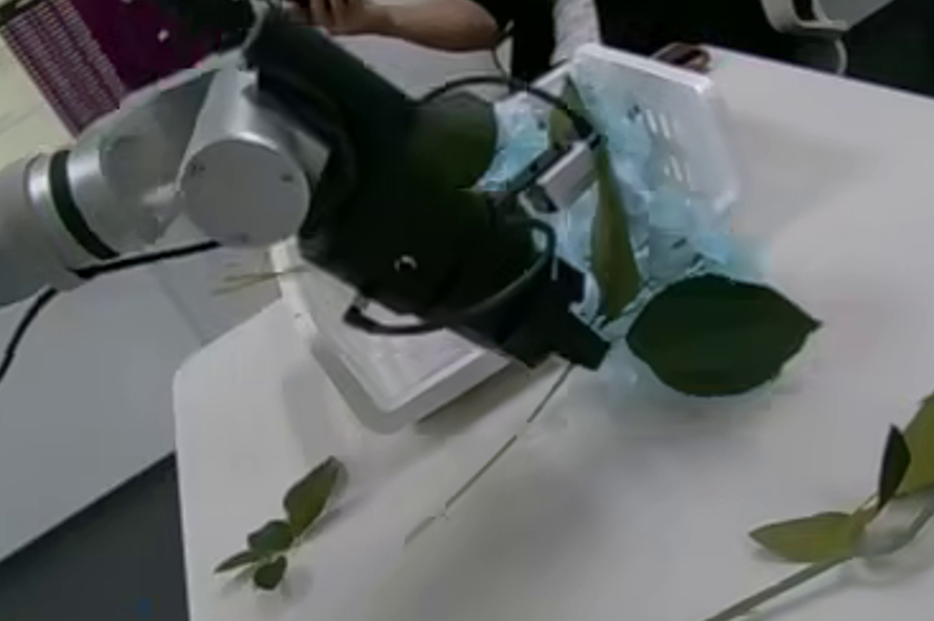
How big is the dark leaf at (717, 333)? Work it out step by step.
Physical span ≈ 8.8 cm
Opposite edges: (671, 385), (760, 286)
Span in the image = √((760 − 671)² + (385 − 286)²) = 133 px
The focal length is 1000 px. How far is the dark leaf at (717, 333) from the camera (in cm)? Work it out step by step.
Depth = focal length × physical span / span in the image = 1000 × 8.8 / 133 = 66.2 cm
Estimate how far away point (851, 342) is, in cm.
63.7
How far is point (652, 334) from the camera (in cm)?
62.2
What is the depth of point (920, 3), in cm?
189.2
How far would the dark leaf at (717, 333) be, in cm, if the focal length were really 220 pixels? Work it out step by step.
Depth = focal length × physical span / span in the image = 220 × 8.8 / 133 = 14.6 cm
